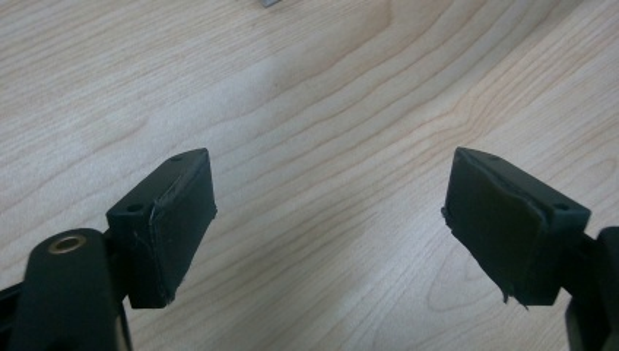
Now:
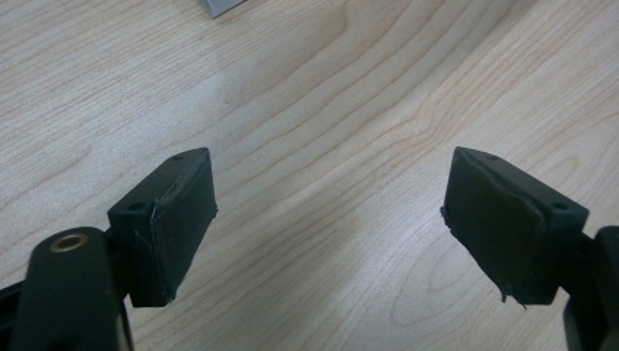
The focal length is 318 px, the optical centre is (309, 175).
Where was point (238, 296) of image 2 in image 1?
[279, 269]
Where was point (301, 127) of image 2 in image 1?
[345, 113]
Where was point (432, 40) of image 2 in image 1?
[473, 38]
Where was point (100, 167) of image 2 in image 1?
[154, 137]
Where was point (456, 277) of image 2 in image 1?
hidden
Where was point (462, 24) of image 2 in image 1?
[502, 24]
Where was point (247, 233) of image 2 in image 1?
[290, 209]
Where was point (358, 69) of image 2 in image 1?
[401, 61]
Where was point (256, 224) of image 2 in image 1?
[299, 201]
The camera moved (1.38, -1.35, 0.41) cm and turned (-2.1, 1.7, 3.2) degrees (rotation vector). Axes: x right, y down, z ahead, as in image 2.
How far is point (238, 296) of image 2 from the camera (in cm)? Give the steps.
Same point in image 1: (279, 269)
Lens distortion: small
With the camera's turn undone = (279, 269) rotated by (2.1, -1.7, -3.2) degrees = (275, 258)
Shift in y = 258 − 296 = -38 px
Pixels from centre = 258 − 175 = 83 px
Depth = (focal length × move down − pixels from centre × move ahead) ÷ shift = (318 × (-1.35) − 83 × 0.41) ÷ (-38) = (-429.3 − 34.03) ÷ (-38) = -463.33 ÷ (-38) = 12.2 cm
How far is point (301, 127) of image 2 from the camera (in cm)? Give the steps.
Same point in image 1: (345, 113)
Lens distortion: small
With the camera's turn undone = (345, 113) rotated by (2.1, -1.7, -3.2) degrees = (332, 99)
Shift in x = 332 − 301 = 31 px
Pixels from centre = 332 − 309 = 23 px
Depth = (focal length × move right − pixels from centre × move ahead) ÷ shift = (318 × 1.38 − 23 × 0.41) ÷ 31 = (438.84 − 9.43) ÷ 31 = 429.41 ÷ 31 = 13.9 cm
